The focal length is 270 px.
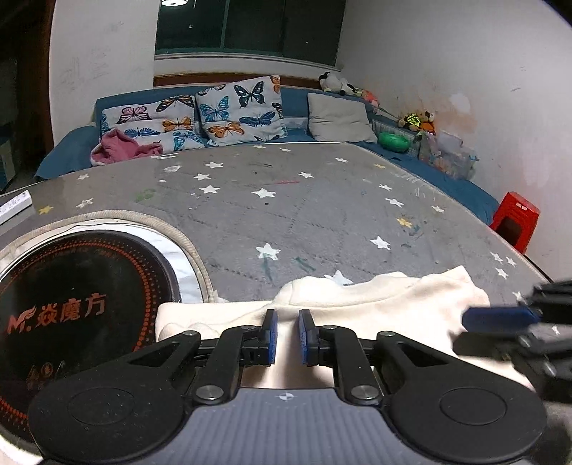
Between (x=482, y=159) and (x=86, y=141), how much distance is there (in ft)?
8.641

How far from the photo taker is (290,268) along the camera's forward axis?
0.759ft

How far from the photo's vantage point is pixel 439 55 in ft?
4.960

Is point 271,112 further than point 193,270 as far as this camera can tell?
Yes

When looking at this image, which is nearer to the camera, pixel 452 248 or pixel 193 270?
pixel 193 270

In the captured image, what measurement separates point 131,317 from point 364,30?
126.97 inches

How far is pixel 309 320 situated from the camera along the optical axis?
0.129 metres

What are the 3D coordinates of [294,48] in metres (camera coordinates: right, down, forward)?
(0.083, -2.221, 2.272)

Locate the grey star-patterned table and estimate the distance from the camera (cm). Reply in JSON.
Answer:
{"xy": [322, 200], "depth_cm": 34.3}

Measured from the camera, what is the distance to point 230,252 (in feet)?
0.782

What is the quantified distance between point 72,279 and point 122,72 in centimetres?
182.5

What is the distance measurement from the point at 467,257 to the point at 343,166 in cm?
27.7

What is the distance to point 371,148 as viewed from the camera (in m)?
1.820

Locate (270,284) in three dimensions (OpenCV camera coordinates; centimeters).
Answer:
(-1.4, 2.7, 21.3)

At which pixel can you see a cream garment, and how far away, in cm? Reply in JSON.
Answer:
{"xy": [376, 304], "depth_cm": 17.7}

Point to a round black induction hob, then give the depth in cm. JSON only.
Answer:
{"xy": [72, 304], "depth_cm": 16.5}

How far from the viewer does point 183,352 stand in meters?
0.081

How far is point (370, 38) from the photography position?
6.641 feet

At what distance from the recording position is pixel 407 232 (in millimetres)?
309

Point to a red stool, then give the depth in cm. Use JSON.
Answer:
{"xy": [514, 221], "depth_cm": 121.8}

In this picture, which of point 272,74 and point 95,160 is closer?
point 95,160
